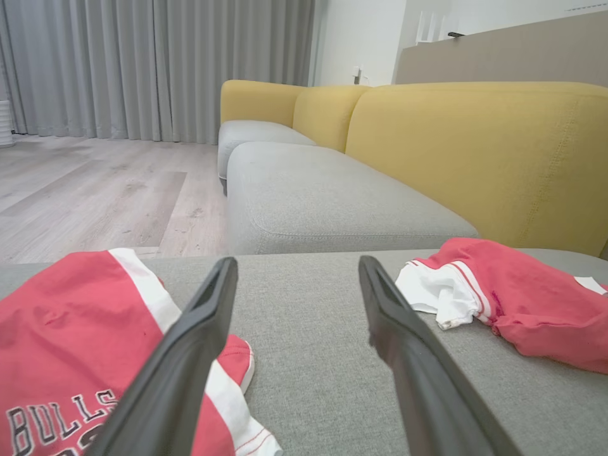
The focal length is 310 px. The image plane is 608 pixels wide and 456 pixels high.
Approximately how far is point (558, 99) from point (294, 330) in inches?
29.55

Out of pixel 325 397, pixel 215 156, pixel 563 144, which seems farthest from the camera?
pixel 215 156

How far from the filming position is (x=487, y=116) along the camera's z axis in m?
0.790

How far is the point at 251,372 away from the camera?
21.5cm

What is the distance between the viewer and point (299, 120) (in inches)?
97.11

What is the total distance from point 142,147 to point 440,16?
2.550m

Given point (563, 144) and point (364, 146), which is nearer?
point (563, 144)

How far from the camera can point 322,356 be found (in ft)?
0.790

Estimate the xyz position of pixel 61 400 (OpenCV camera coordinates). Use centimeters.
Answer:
(-13.5, 9.6, 15.9)

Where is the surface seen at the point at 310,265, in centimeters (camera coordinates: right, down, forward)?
(0.9, 4.9, 40.1)

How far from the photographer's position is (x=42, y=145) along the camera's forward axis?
254.3 cm

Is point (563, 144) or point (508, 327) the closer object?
point (508, 327)

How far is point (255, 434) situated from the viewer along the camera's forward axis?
174 mm

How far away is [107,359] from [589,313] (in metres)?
0.392

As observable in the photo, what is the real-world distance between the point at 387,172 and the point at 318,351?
42.43 inches

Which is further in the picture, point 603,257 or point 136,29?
point 136,29

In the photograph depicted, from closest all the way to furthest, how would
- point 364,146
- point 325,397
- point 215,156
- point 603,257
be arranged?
point 325,397 → point 603,257 → point 364,146 → point 215,156

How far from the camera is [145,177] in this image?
1.979m

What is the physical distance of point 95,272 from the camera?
0.246m

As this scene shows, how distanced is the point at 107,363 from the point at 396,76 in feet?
6.416

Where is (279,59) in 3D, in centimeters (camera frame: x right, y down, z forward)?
(-25.5, -176.3, 329.2)

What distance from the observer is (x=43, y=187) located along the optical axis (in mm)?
1612

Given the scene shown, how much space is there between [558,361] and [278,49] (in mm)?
3609
